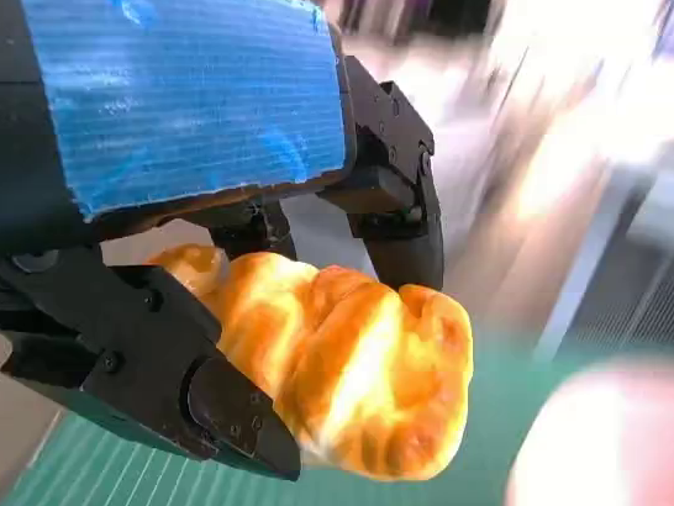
Could you estimate how much farther the point at (515, 427) is from the camera than the point at (198, 505)? In cm, please.
By about 7.1 centimetres.

What distance separates the point at (189, 470) from the camera? In cm, please.
The depth is 25.6 centimetres.

the point at (600, 256) further than 50 centimetres from cam
Yes.

Please determine how far apart the point at (512, 447) and the point at (189, 470) are. In cm, please.
Roughly 19.2 centimetres in a straight line.

Give the 3D distance separating the point at (600, 256) and the point at (198, 505). In cm, please.
That's roughly 123.5 centimetres.

Estimate the real-world distance between the point at (515, 427) and the point at (620, 458). In cm, please.
Roughly 9.9 centimetres in a straight line.

